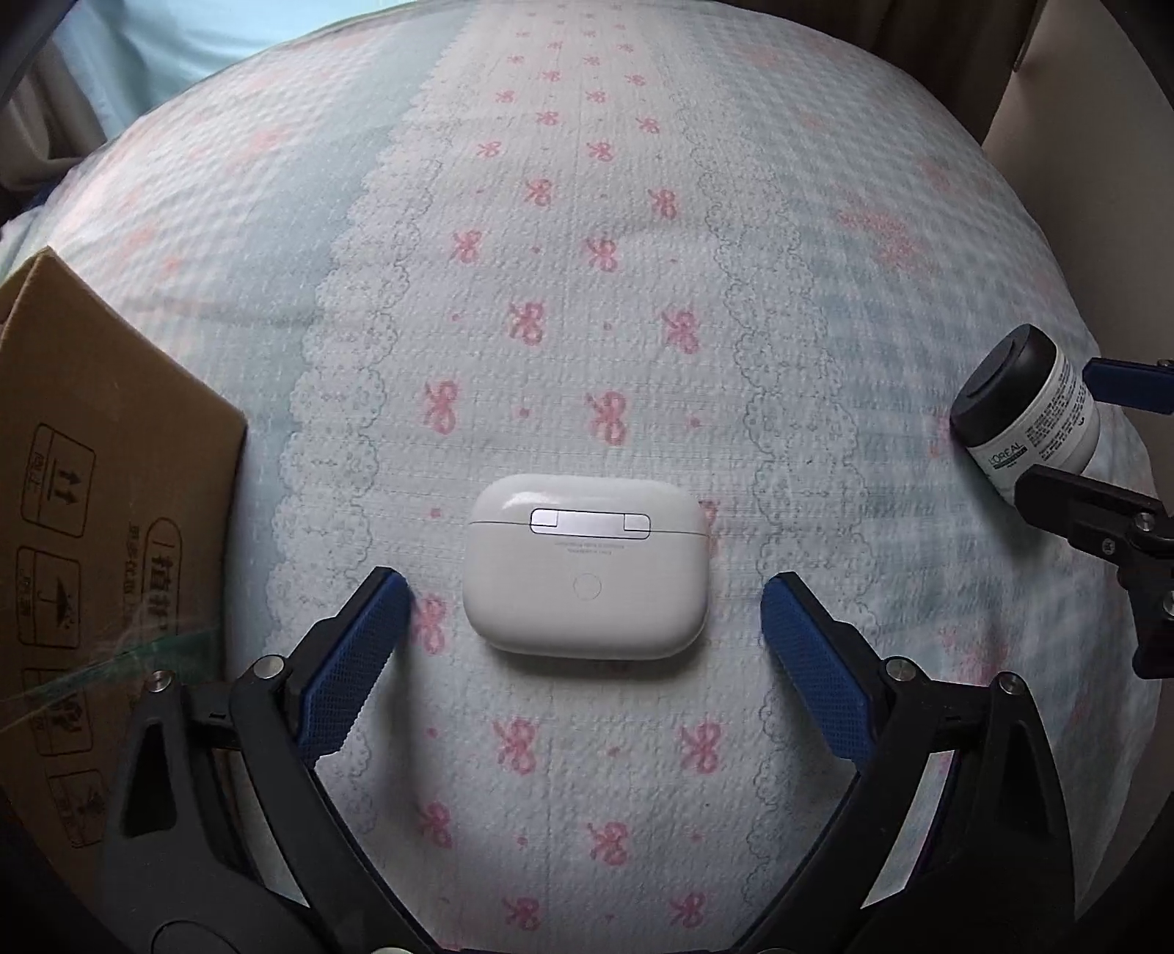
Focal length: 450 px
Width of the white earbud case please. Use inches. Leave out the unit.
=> 2.2
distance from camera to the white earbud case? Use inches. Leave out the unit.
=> 3.8
